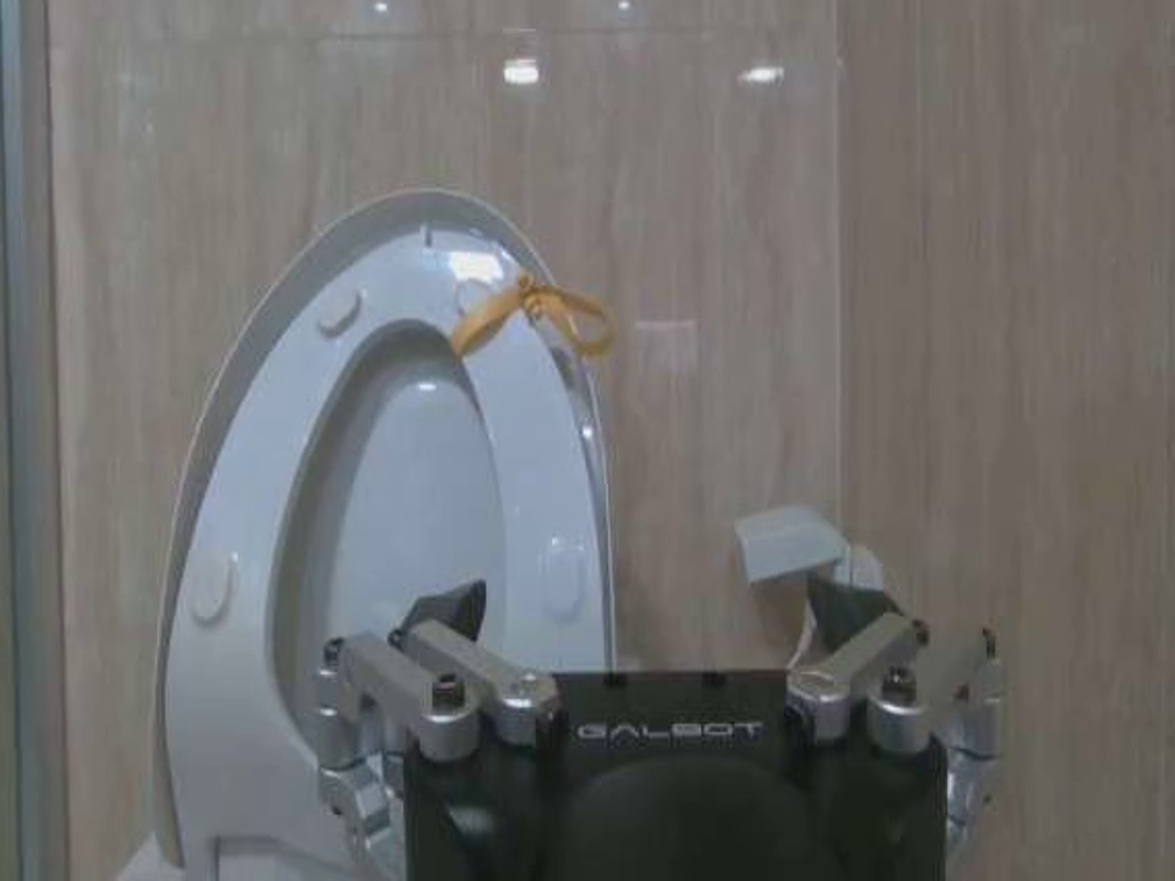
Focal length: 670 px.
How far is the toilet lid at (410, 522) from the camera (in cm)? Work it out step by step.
Real size ≈ 38.8 cm
Edge pixels: (173, 531), (608, 515)
Size in the image = √((608 − 173)² + (531 − 515)²) = 435 px
Depth = focal length × real size / size in the image = 670 × 38.8 / 435 = 59.8 cm
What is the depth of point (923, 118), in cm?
64.0
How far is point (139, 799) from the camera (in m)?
0.871
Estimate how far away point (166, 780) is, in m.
0.557
